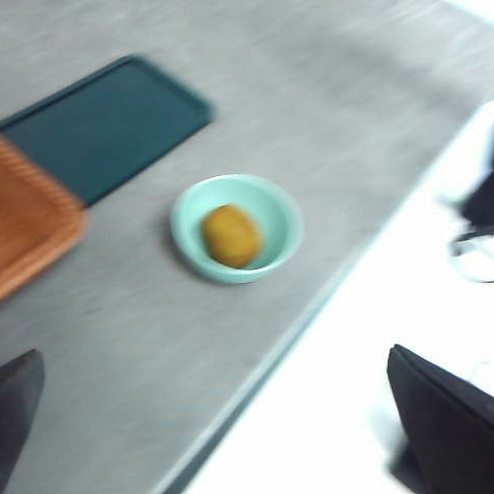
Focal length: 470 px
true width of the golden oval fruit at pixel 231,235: 2.1 inches
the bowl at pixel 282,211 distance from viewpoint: 19.4 inches
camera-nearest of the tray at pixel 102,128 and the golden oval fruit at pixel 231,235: the golden oval fruit
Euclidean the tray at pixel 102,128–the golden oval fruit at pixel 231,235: 9.2 inches
